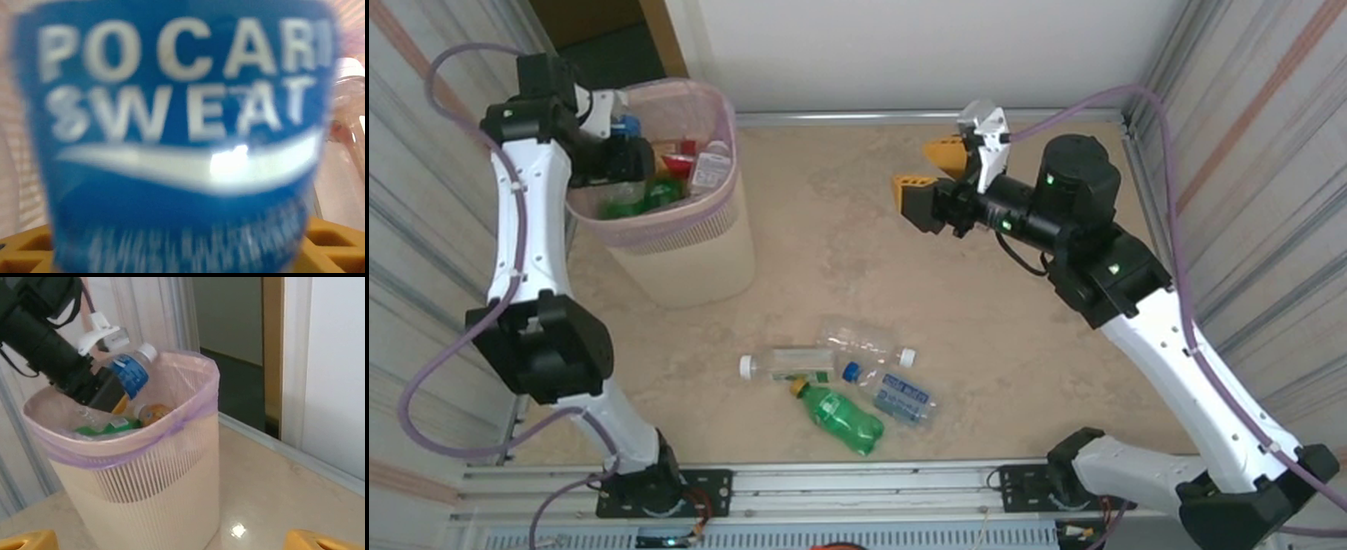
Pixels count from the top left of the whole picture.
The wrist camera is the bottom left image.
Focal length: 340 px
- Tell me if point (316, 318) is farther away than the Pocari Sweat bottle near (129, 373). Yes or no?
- yes
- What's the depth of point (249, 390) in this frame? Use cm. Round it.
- Roughly 271 centimeters from the viewpoint.
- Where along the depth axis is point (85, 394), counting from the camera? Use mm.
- Approximately 451 millimeters.
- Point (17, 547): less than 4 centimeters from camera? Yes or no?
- no
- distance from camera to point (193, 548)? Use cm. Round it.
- The depth is 53 centimeters.
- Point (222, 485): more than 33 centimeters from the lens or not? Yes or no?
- yes
